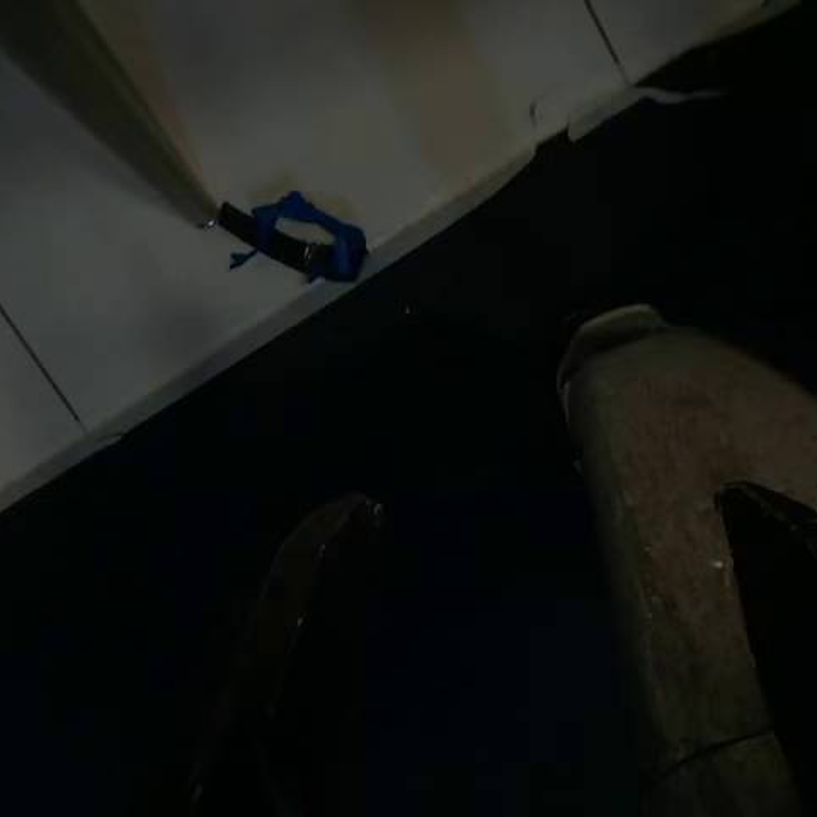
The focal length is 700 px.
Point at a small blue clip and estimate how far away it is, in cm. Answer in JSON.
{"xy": [297, 240], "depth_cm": 40.6}
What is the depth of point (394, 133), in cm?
40.6
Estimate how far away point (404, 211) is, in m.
0.41
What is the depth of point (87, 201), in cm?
38.9
